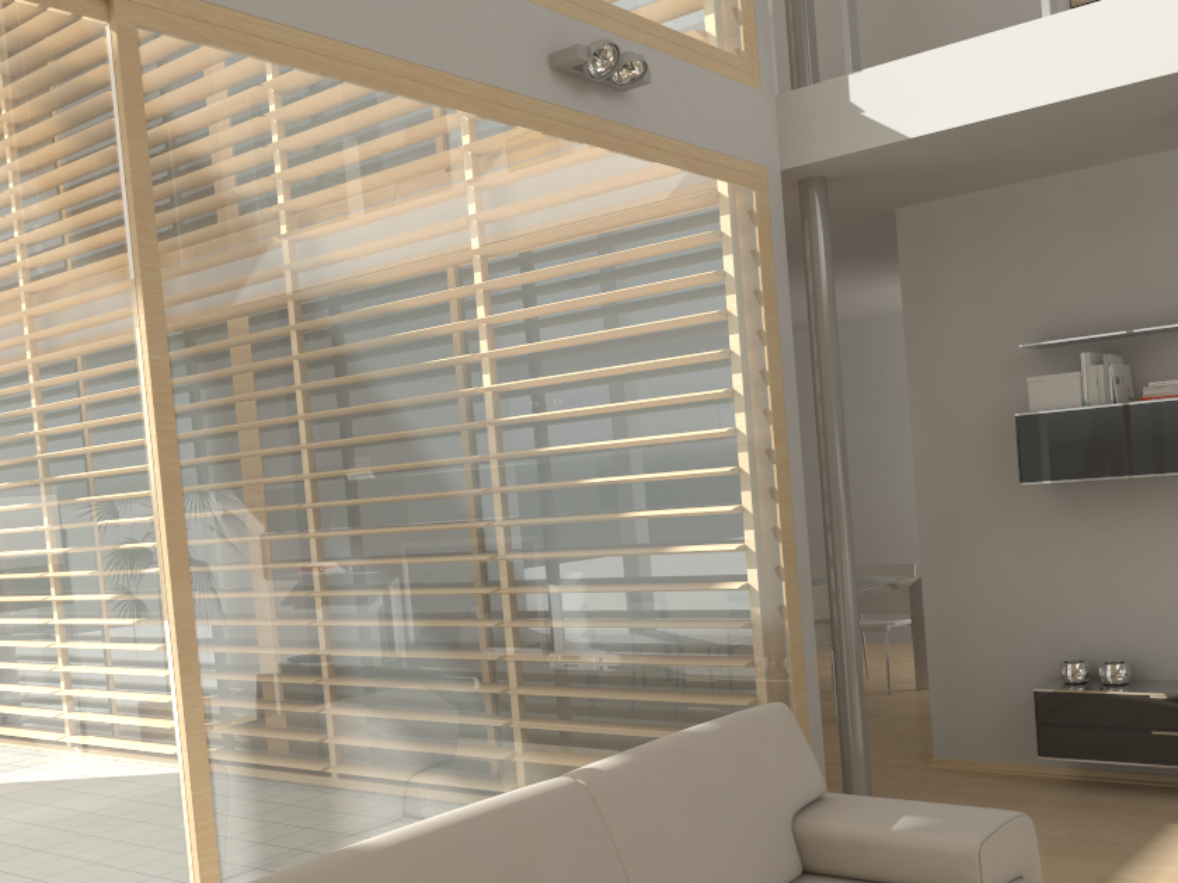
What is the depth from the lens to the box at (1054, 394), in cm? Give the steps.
Edges: (1027, 394), (1082, 389)
Physical size across the line of sight ≈ 23.6 cm
Size in pixels = √((1082 − 1027)² + (394 − 389)²) = 55 px
Focal length ≈ 1240 px
Distance from the camera = focal length × physical size ÷ size in pixels = 1240 × 23.6 ÷ 55 = 532.1 cm
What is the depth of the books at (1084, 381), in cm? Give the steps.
Edges: (1083, 351), (1086, 406)
Physical size across the line of sight ≈ 23.3 cm
Size in pixels = √((1086 − 1083)² + (406 − 351)²) = 55 px
Distance from the camera = focal length × physical size ÷ size in pixels = 1240 × 23.3 ÷ 55 = 525.3 cm
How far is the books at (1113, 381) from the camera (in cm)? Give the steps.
Edges: (1111, 354), (1116, 402)
Physical size across the line of sight ≈ 20.5 cm
Size in pixels = √((1116 − 1111)² + (402 − 354)²) = 48 px
Distance from the camera = focal length × physical size ÷ size in pixels = 1240 × 20.5 ÷ 48 = 529.6 cm
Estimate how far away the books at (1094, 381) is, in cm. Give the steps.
Edges: (1091, 351), (1095, 405)
Physical size across the line of sight ≈ 22.9 cm
Size in pixels = √((1095 − 1091)² + (405 − 351)²) = 54 px
Distance from the camera = focal length × physical size ÷ size in pixels = 1240 × 22.9 ÷ 54 = 525.9 cm
